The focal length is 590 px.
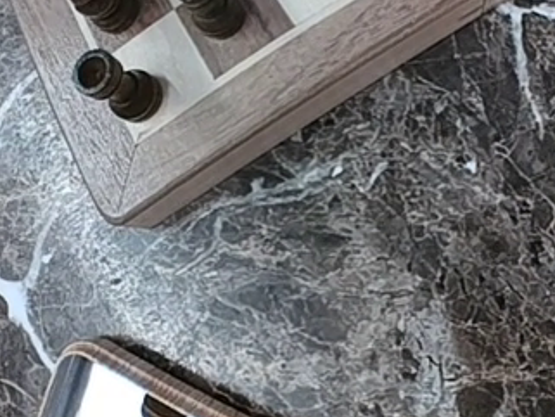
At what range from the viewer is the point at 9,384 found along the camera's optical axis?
0.220m

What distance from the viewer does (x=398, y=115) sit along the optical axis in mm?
194

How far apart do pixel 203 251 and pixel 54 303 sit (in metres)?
0.066

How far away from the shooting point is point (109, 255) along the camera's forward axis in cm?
21.4

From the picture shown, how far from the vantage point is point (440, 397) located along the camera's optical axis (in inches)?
7.22

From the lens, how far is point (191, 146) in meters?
0.183

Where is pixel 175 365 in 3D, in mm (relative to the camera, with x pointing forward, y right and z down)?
(205, -37, 56)

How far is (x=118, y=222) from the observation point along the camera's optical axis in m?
0.188

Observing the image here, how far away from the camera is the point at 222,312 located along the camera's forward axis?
20.2 cm

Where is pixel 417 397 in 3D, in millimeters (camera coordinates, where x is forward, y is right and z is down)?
(185, 45, 63)

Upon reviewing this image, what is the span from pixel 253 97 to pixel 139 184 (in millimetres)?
45

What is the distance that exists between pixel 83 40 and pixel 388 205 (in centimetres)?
12.0

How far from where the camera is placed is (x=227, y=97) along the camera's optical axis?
181 millimetres

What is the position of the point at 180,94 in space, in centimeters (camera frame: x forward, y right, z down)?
(18.5, -3.1, -3.6)

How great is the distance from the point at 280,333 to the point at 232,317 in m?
0.018

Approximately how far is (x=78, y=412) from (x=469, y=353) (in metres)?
0.145

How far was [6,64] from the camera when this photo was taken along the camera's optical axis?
233mm

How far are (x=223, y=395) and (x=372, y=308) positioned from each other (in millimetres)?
60
